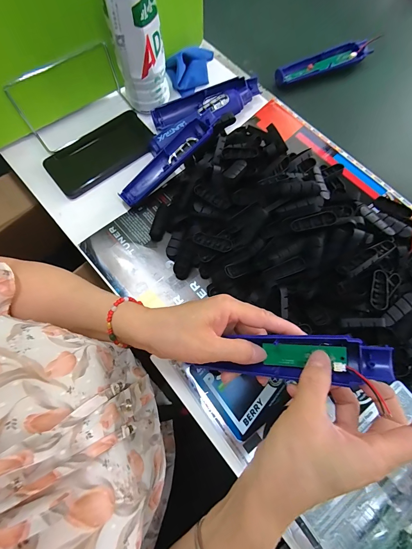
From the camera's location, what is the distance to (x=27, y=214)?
0.885 m

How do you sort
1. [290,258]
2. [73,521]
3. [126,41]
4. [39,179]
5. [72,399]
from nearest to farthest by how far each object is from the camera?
[73,521], [72,399], [290,258], [126,41], [39,179]

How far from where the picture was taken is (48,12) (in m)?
0.338

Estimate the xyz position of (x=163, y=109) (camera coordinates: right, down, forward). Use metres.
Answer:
(-0.064, -0.252, 0.424)

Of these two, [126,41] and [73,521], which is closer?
[73,521]

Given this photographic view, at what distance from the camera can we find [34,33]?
1.164 ft

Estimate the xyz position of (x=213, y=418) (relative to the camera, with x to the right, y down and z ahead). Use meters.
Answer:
(0.008, 0.158, 0.306)

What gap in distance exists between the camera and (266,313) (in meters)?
0.250

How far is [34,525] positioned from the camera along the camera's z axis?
0.457 feet

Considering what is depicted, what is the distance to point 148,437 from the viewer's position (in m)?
0.274

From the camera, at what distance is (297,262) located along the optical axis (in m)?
0.306

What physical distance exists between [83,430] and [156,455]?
10.2 cm

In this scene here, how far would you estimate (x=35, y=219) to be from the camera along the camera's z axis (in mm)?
891

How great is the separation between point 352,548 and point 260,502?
6.03 inches

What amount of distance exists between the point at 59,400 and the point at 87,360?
39 mm

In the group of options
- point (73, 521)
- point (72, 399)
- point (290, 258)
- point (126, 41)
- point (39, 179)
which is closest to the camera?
point (73, 521)

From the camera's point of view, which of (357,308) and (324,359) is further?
(357,308)

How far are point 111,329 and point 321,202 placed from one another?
10.61 inches

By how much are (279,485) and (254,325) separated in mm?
115

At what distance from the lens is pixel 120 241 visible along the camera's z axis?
0.372 meters

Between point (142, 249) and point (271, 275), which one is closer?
point (271, 275)

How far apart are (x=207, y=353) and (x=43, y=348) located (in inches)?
5.03

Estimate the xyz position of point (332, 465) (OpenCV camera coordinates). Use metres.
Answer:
(0.083, 0.125, 0.182)
